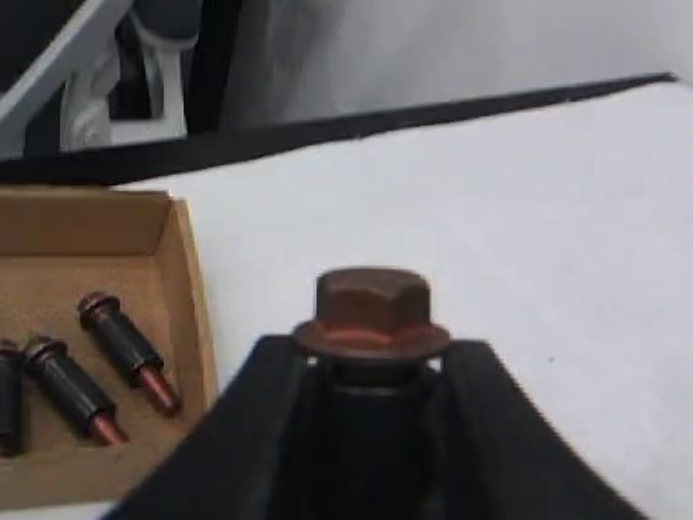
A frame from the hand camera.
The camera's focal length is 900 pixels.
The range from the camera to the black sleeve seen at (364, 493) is 112 millimeters.
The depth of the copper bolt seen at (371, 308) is 115 millimeters.
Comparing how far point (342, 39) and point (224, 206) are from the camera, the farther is point (342, 39).
